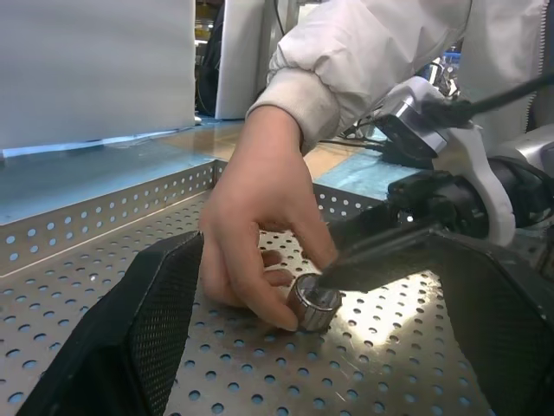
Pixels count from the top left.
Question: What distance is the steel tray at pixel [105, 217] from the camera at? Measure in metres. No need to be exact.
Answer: roughly 0.31 metres

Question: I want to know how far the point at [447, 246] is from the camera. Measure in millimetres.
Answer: roughly 91 millimetres

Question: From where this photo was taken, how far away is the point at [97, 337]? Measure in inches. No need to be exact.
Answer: roughly 2 inches

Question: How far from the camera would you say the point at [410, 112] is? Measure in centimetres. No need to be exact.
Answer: roughly 19 centimetres

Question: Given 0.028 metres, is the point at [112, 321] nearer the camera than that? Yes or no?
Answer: no

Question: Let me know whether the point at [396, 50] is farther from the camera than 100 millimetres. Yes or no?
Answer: yes

